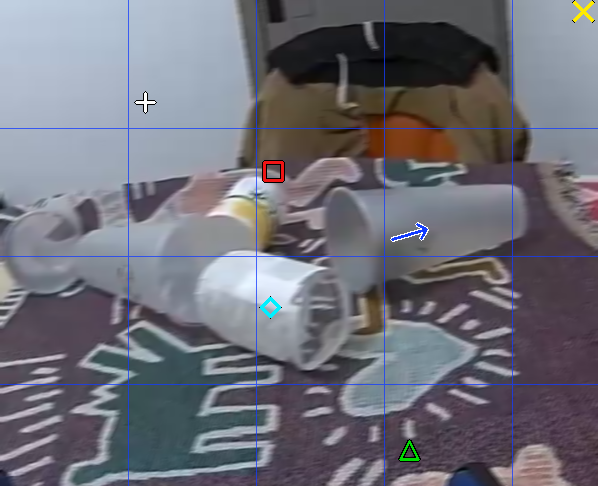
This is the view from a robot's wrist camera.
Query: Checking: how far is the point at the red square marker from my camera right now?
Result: The point at the red square marker appears at a camera distance of 26.2 inches.
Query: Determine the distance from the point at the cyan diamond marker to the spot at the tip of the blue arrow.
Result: The distance separating the point at the cyan diamond marker and the spot at the tip of the blue arrow is roughly 6.3 inches.
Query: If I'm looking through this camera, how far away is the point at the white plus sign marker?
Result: The point at the white plus sign marker appears at a camera distance of 73.8 inches.
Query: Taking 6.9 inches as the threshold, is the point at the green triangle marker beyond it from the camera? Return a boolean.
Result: true
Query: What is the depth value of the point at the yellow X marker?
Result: The distance between the lens and the point at the yellow X marker is 47.0 inches.
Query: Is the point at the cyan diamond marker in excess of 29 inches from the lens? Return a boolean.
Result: false
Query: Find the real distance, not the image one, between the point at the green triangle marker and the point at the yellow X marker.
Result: The distance from the point at the green triangle marker to the point at the yellow X marker is 51.5 inches.
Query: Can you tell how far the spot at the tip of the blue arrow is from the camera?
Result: From the viewpoint of this photo, the spot at the tip of the blue arrow is 17.8 inches away.
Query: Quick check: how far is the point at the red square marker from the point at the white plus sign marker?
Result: The actual distance between the point at the red square marker and the point at the white plus sign marker is close to 53.8 inches.
